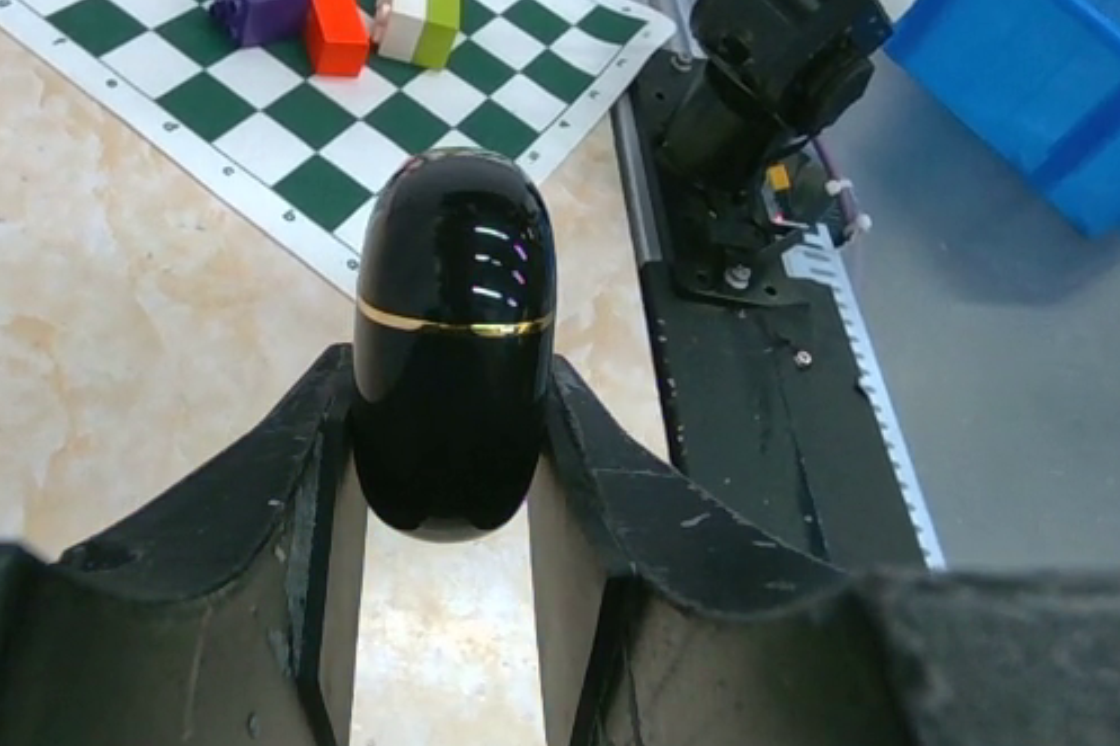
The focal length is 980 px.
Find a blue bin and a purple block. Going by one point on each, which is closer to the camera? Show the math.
Blue bin: at (1114, 84), depth ≈ 60.7 cm
Purple block: at (258, 5), depth ≈ 49.8 cm
Depths: 49.8 < 60.7
Closer to the camera: purple block
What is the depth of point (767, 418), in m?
0.468
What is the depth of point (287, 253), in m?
0.444
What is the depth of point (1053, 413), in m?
0.534
